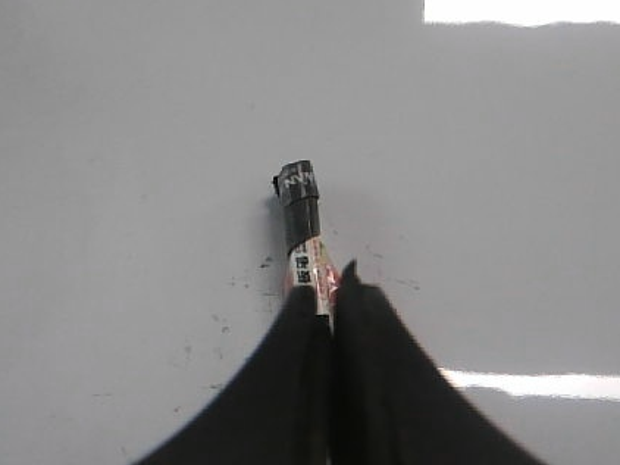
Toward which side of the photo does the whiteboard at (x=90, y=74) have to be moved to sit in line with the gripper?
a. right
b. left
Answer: a
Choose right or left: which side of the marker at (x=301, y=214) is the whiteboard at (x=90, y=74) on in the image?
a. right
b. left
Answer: b
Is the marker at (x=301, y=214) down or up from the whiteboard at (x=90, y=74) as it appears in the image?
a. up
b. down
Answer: b
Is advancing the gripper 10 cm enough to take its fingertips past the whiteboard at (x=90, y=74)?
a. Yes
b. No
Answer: b
